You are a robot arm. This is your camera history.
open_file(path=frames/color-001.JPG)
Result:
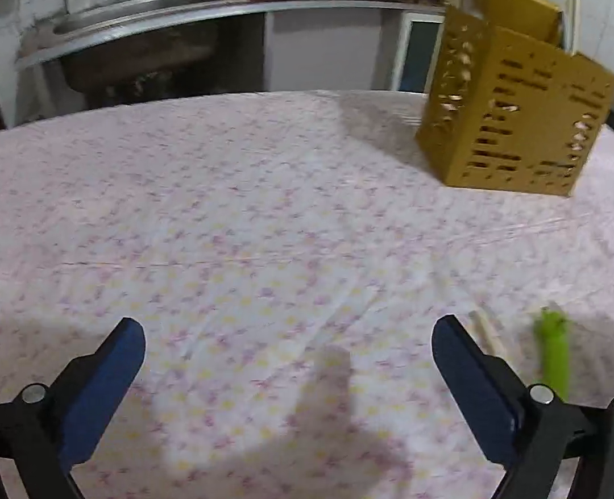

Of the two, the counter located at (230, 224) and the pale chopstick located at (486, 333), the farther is the counter.
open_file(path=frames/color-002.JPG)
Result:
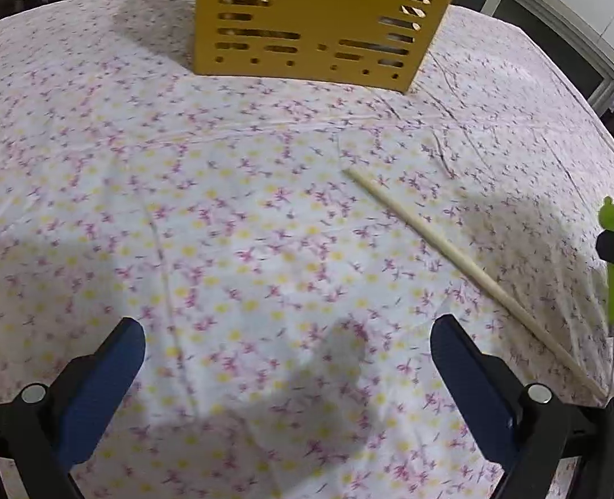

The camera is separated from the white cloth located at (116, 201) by 6 inches.
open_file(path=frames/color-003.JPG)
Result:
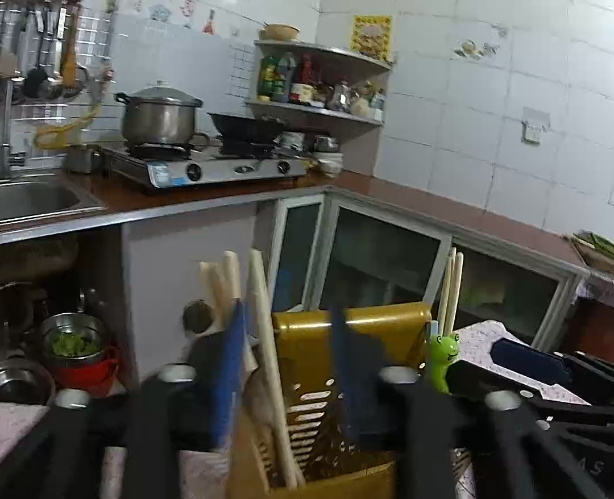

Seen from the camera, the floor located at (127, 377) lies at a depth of 37 inches.
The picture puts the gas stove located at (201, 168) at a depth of 38 inches.
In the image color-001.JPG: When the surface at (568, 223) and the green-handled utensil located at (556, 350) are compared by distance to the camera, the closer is the green-handled utensil located at (556, 350).
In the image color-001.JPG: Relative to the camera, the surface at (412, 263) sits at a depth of 8 inches.
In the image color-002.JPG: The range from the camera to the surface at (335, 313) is 6 inches.
